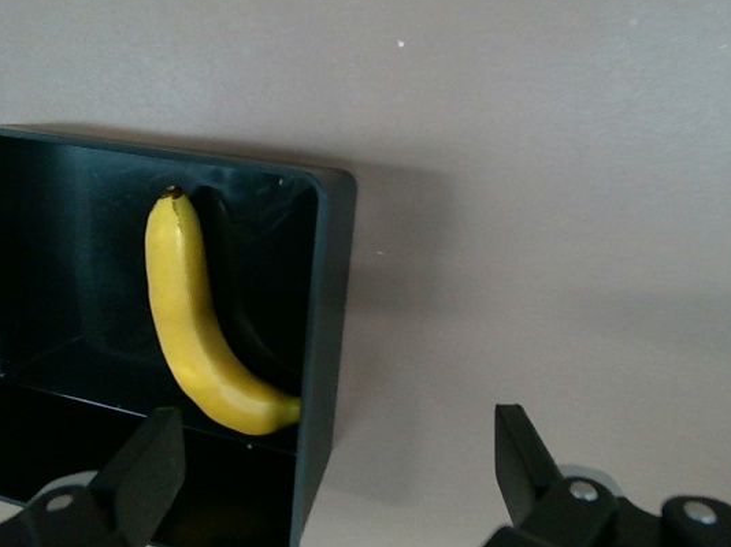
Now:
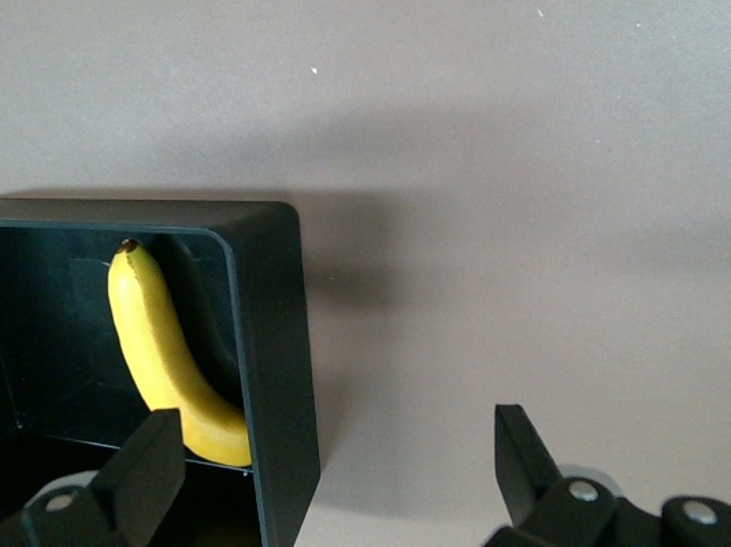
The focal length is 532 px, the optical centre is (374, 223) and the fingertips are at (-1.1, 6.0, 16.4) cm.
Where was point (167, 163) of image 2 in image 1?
[225, 114]
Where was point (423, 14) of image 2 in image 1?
[520, 6]
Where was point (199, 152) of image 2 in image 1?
[262, 107]
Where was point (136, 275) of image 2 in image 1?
[179, 223]
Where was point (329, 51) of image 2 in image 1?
[419, 27]
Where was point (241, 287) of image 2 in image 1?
[324, 239]
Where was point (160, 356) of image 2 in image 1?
[191, 310]
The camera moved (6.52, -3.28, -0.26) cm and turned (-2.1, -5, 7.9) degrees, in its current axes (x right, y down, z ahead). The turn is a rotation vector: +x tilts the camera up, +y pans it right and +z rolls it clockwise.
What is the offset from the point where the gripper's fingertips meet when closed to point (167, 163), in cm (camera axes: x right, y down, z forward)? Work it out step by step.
In image 1: (225, 114)
Lens distortion: small
Corrected for the turn = (225, 114) rotated by (2.1, 5, -7.9) degrees = (258, 114)
Parallax in x = 258 - 167 = 91 px
Pixels from centre = 258 - 374 = -116 px
Depth = (focal length * move right - pixels from centre * move ahead) / parallax = (532 * 6.52 - (-116) * (-0.26)) / 91 = (3468.64 - 30.16) / 91 = 3438.48 / 91 = 37.8 cm
Right of the camera = (x - centre x) * depth / focal length = (167 - 374) * 37.8 / 532 = -14.7 cm
Down from the camera = (y - centre y) * depth / focal length = (163 - 223) * 37.8 / 532 = -4.3 cm
From the fingertips = (right, down, depth) - fingertips = (-14.7, -4.3, 37.8) - (-1.1, 6.0, 16.4) = (-13.6, -10.3, 21.4) cm
Between the fingers? no
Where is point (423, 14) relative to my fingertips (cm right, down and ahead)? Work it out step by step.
In image 1: (520, 6)
Lens distortion: small
Corrected for the turn = (520, 6) rotated by (2.1, 5, -7.9) degrees = (540, -45)
Parallax in x = 540 - 423 = 117 px
Pixels from centre = 540 - 374 = 166 px
Depth = (focal length * move right - pixels from centre * move ahead) / parallax = (532 * 6.52 - 166 * (-0.26)) / 117 = (3468.64 - (-43.16)) / 117 = 3511.8 / 117 = 30.0 cm
Right of the camera = (x - centre x) * depth / focal length = (423 - 374) * 30.0 / 532 = 2.8 cm
Down from the camera = (y - centre y) * depth / focal length = (14 - 223) * 30.0 / 532 = -11.8 cm
From the fingertips = (right, down, depth) - fingertips = (2.8, -11.8, 30.0) - (-1.1, 6.0, 16.4) = (3.9, -17.8, 13.6) cm
Between the fingers? no
